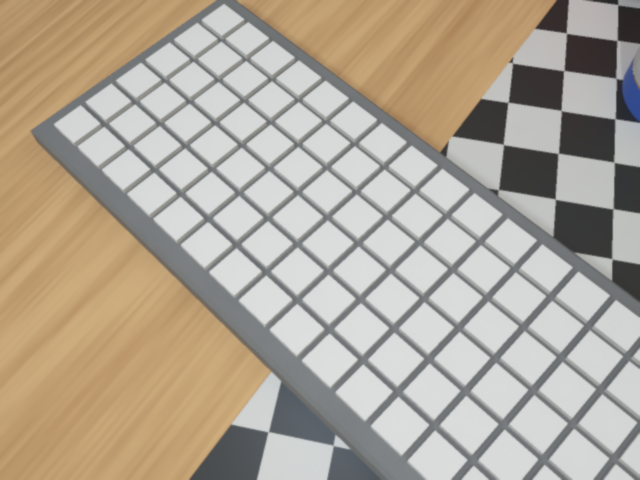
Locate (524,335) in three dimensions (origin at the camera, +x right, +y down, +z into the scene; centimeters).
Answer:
(8.4, 3.9, 29.9)

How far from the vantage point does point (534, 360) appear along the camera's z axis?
294 mm

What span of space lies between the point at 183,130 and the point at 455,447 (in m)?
0.191

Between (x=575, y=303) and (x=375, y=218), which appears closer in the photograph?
(x=575, y=303)

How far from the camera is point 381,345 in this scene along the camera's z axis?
0.301 metres

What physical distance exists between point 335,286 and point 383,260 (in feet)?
0.081

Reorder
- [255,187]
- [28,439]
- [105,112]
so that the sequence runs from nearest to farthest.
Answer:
[28,439] < [255,187] < [105,112]

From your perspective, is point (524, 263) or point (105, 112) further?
point (105, 112)

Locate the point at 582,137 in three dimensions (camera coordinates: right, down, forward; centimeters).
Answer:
(13.3, -5.2, 36.7)

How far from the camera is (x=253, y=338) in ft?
0.994

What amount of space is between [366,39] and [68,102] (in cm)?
16.3

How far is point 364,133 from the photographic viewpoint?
1.152ft

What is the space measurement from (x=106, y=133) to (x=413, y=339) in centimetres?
17.6

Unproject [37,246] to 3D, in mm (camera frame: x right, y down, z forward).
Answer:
(-132, 3, 340)

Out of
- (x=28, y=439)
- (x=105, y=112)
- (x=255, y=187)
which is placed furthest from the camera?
(x=105, y=112)

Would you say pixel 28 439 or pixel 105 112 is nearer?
pixel 28 439

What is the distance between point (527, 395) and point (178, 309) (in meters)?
0.153

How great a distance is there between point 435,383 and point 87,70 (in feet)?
0.814

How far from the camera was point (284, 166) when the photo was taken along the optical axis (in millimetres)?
340

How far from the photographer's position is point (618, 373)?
29.4 centimetres

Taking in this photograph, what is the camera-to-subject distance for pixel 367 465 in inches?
11.38

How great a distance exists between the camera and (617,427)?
0.922ft

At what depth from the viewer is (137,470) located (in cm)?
29.2
